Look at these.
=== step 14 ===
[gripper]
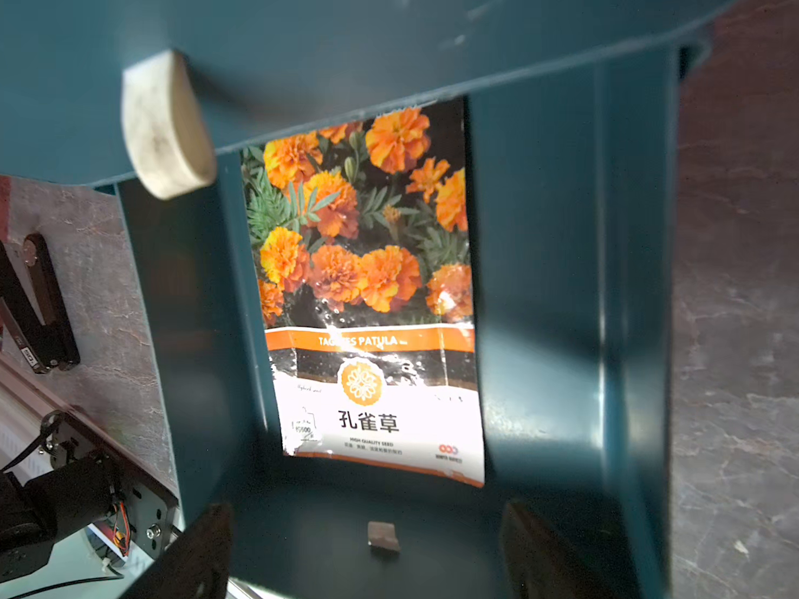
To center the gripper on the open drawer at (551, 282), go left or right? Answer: right
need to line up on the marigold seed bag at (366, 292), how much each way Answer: right by 0.1 cm; up by 2.2 cm
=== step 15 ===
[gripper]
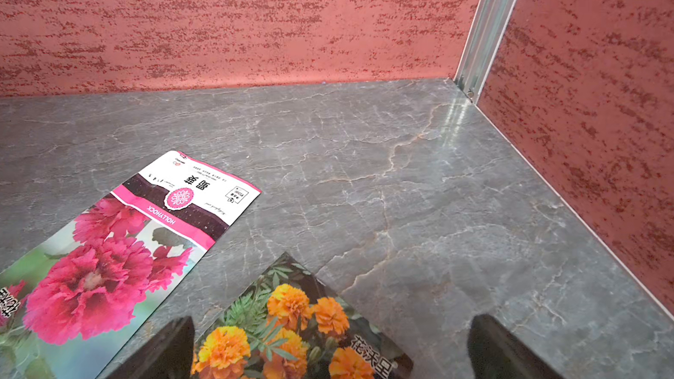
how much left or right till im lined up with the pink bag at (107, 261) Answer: left by 16.2 cm
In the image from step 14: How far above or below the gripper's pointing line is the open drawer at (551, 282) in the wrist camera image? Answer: up by 3.6 cm
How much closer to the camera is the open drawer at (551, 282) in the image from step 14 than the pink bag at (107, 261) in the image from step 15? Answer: 6.9 cm
